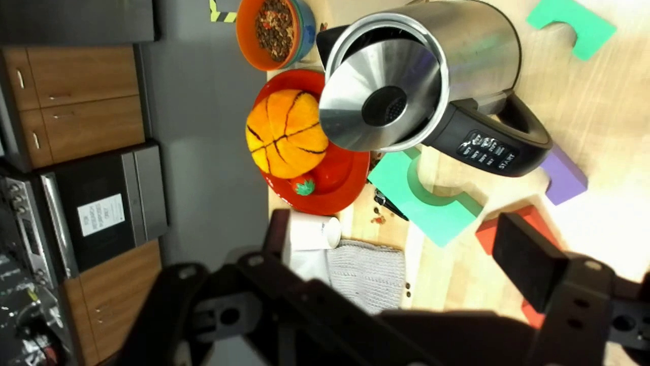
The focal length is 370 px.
(1) If someone behind the camera can't find the black handle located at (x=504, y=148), should I say check to the left or right of the lid?
A) right
B) left
Solution: A
(2) Which direction, left or right as seen in the image, should the round orange toy be nudged to get it farther from the black handle?
A) left
B) right
Solution: A
